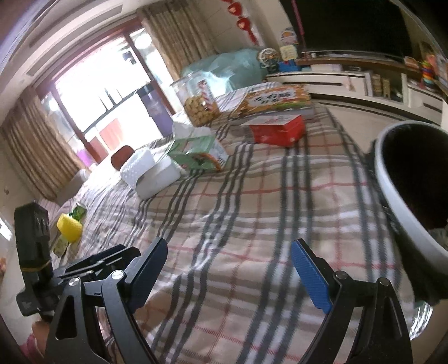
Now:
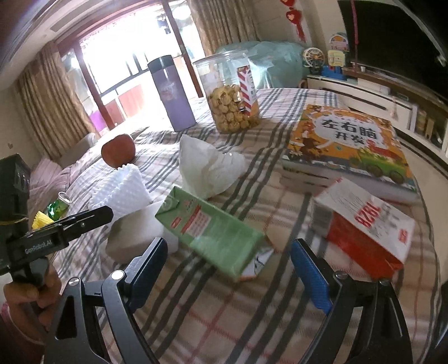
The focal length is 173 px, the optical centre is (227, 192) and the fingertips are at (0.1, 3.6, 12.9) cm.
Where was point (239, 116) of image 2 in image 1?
[205, 113]
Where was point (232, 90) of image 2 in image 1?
[197, 97]
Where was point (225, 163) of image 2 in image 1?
[199, 132]
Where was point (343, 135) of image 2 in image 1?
[266, 101]
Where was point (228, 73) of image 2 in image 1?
[193, 87]
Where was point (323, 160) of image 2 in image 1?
[250, 114]
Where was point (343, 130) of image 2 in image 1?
[267, 99]
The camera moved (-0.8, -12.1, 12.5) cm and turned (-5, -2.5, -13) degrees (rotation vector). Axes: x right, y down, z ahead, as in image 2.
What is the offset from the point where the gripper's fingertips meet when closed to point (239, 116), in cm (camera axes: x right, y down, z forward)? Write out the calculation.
Same point in image 1: (205, 113)
Lens distortion: too large to triangulate
Depth ~ 28.5 cm
Right of the camera ~ 2.1 cm
Down from the camera ~ -13.4 cm
Offset = (right, down, depth) - fingertips = (2.1, -13.4, 28.5) - (0.1, 3.6, 12.9) = (2.0, -17.0, 15.6) cm
Would the fingertips close on that exact spot? no
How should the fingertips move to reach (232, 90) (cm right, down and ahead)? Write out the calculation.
Same point in image 1: (197, 97)
Lens distortion: too large to triangulate
Depth ~ 25.7 cm
Right of the camera ~ 0.8 cm
Down from the camera ~ -17.2 cm
Offset = (right, down, depth) - fingertips = (0.8, -17.2, 25.7) - (0.1, 3.6, 12.9) = (0.7, -20.8, 12.8) cm
Would the fingertips close on that exact spot? no
